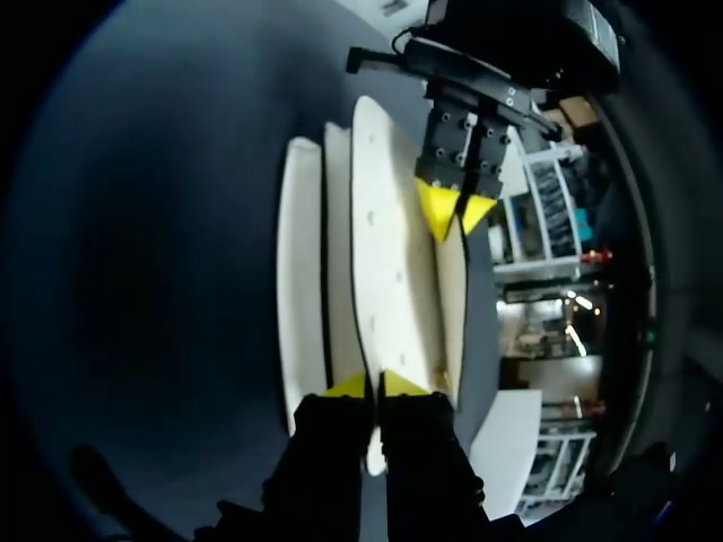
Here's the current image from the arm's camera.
Prompt: Give me the range from the camera to pixel [471, 218]. Measure in metres. Number only.
Response: 0.14

Prompt: please estimate depth for pixel [550, 260]
Measure in metres. Number only.
Response: 1.85

Prompt: Next, the distance between pixel [530, 282] and pixel [471, 218]. Measure in metres. Number only.
Response: 2.79

Prompt: What's the range from the camera to pixel [392, 177] in metres? Number only.
Response: 0.12

Prompt: Depth reading at pixel [489, 339] in metres? Number only.
Response: 0.51

